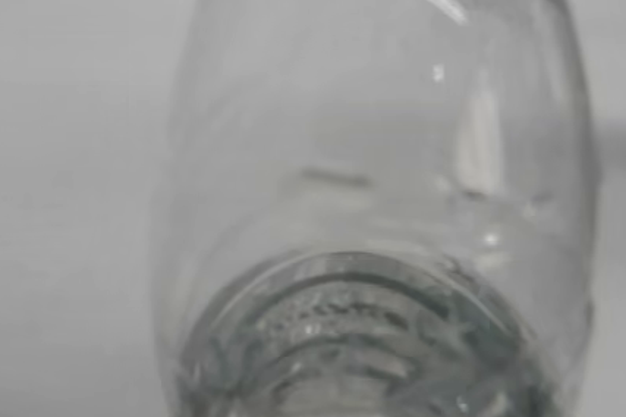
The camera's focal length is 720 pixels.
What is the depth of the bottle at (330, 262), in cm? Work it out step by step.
Physical size ≈ 16.1 cm
Edge pixels: (154, 262), (590, 262)
Apparent size = 590 - 154 = 436 px
Distance from the camera = focal length × physical size / apparent size = 720 × 16.1 / 436 = 26.6 cm
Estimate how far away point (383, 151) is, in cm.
31.9
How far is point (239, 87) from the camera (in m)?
0.349
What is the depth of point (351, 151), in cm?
31.6
